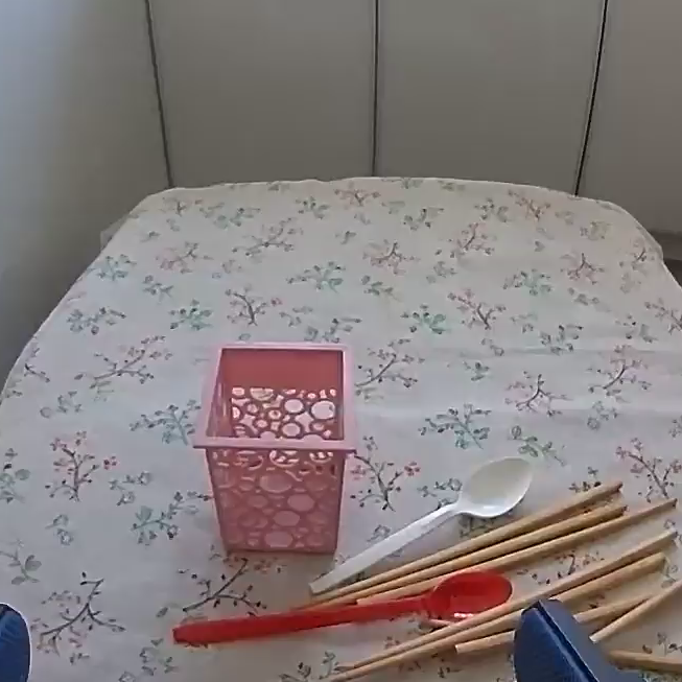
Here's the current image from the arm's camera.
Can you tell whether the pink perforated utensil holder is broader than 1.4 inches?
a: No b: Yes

b: Yes

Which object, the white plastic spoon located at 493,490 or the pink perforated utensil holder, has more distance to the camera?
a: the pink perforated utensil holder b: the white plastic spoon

b: the white plastic spoon

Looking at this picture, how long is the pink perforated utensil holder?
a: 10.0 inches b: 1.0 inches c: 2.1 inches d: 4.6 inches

d: 4.6 inches

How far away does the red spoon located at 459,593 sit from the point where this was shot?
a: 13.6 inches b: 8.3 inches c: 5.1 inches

a: 13.6 inches

